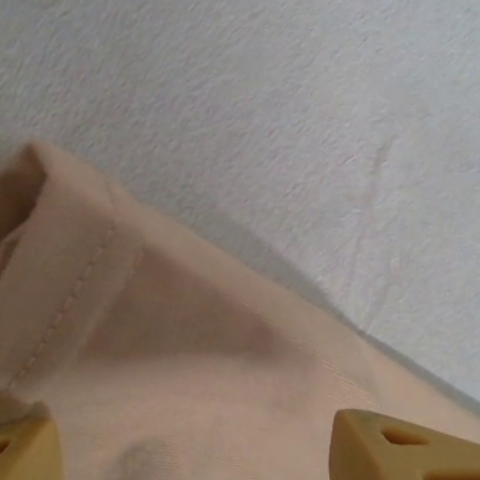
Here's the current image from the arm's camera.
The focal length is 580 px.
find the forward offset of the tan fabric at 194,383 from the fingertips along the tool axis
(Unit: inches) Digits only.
0.9
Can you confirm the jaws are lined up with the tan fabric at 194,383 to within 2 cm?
Yes.
